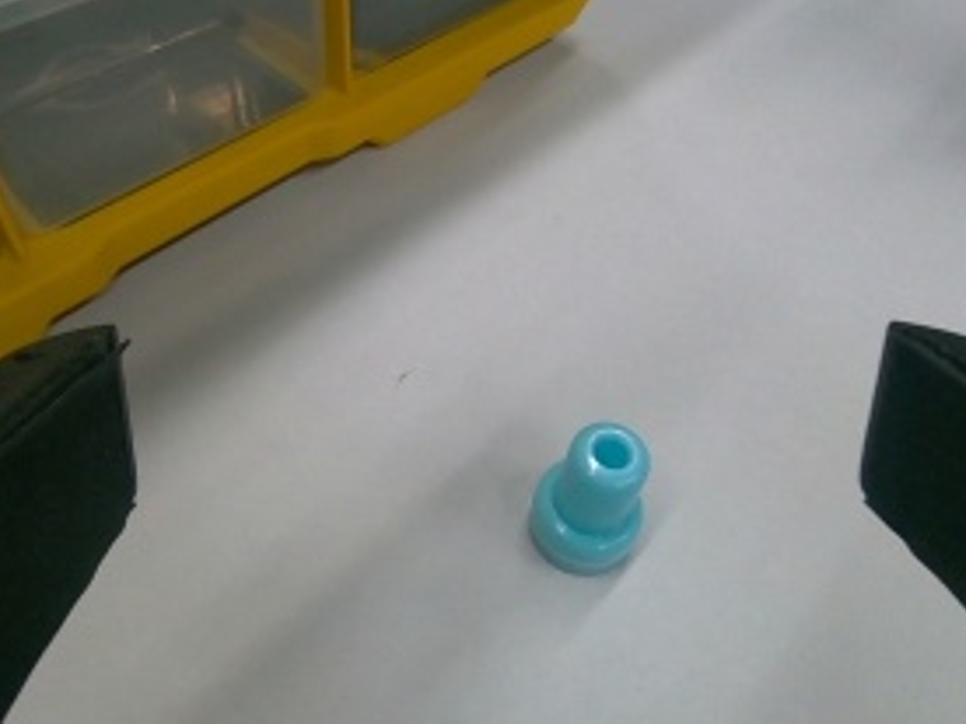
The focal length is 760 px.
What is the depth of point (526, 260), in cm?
25.3
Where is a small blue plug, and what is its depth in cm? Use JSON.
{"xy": [589, 505], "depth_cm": 16.8}
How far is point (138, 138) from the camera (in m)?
0.22
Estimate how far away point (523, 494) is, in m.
0.20
